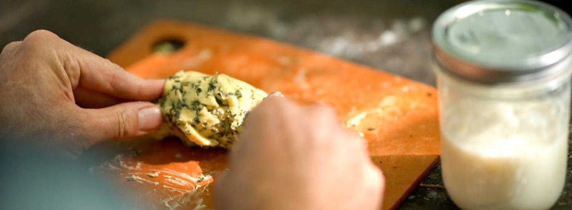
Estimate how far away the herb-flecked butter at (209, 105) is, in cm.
84.8
